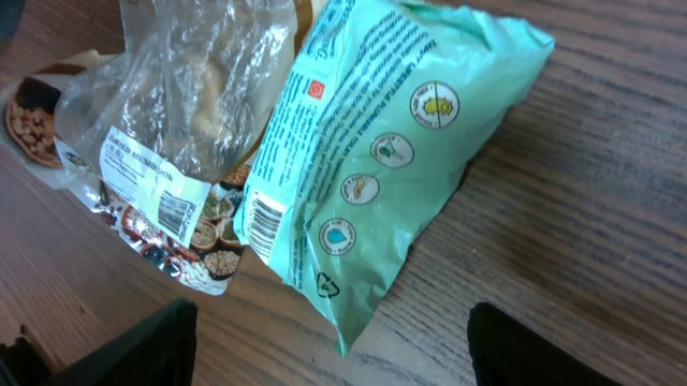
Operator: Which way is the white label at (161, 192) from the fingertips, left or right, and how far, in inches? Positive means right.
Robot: -3.0
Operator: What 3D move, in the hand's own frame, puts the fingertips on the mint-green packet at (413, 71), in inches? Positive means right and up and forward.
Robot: [+0.8, +2.4, +0.9]
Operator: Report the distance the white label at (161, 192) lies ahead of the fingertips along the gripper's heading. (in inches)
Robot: 2.4
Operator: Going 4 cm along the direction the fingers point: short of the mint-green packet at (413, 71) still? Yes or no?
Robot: No
